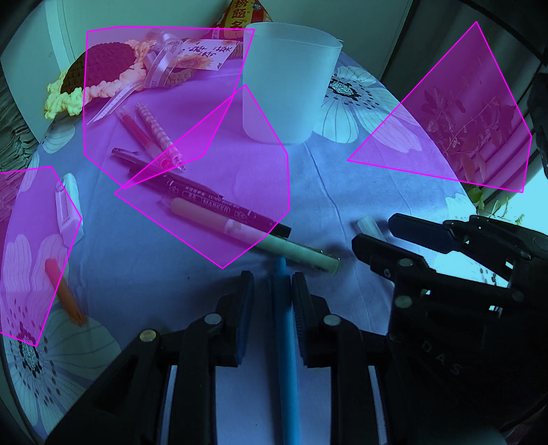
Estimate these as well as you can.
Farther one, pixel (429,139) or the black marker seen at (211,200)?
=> That's pixel (429,139).
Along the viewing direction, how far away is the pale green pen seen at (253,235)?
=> That's 13.0cm.
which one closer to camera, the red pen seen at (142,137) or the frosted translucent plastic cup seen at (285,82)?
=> Going with the frosted translucent plastic cup.
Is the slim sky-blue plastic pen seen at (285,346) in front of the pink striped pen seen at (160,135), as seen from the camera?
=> yes
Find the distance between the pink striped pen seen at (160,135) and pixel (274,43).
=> Roughly 12.6cm.
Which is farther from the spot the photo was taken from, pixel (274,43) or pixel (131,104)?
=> Pixel (131,104) is farther.
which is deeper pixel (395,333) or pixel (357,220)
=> Pixel (357,220) is farther.
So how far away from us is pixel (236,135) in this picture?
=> Maybe 18.0cm.
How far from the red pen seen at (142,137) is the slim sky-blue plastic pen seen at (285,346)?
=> Somewhere around 20.6cm.
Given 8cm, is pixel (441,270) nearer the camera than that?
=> no
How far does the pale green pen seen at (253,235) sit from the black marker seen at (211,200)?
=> Roughly 3.7cm.
